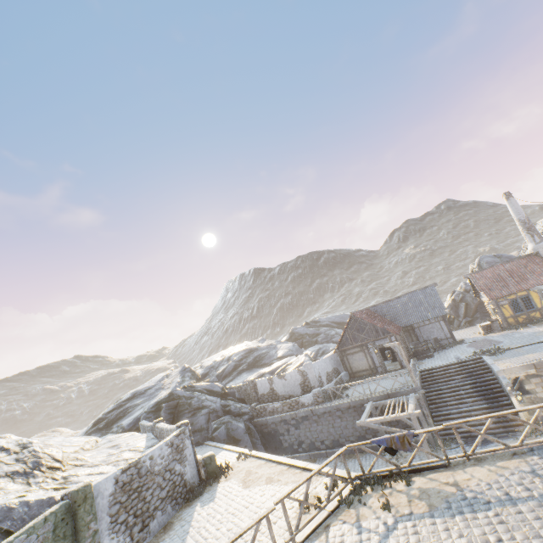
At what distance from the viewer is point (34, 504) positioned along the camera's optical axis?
9.86 meters

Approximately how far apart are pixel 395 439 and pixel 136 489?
10.5 metres

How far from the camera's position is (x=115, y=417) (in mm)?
28469

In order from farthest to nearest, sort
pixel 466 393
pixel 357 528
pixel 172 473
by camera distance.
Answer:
pixel 466 393, pixel 172 473, pixel 357 528

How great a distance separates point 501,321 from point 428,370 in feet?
35.0

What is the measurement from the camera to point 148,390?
99.2 ft

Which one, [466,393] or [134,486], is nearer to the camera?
[134,486]

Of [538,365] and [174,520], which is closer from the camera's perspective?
[174,520]

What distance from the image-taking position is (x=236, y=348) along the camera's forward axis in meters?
41.0

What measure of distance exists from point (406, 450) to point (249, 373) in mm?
25414

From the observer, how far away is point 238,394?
88.8 ft

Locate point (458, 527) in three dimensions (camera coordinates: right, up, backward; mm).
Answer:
(4654, -6363, -6754)

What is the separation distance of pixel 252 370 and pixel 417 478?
2690 cm

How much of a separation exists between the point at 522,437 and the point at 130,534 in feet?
46.6

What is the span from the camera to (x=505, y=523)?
21.1 feet

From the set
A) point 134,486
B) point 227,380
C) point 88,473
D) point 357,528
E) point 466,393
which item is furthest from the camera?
point 227,380

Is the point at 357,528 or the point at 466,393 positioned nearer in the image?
the point at 357,528

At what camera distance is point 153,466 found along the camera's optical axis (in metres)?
12.2

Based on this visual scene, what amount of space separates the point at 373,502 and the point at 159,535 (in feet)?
28.5

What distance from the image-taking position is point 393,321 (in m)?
29.0

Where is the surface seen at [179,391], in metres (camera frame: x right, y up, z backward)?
(-8.41, -10.97, -24.81)

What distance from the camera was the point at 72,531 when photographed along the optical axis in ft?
28.7

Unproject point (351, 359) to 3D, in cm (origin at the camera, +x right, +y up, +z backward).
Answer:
(767, -840, -2598)
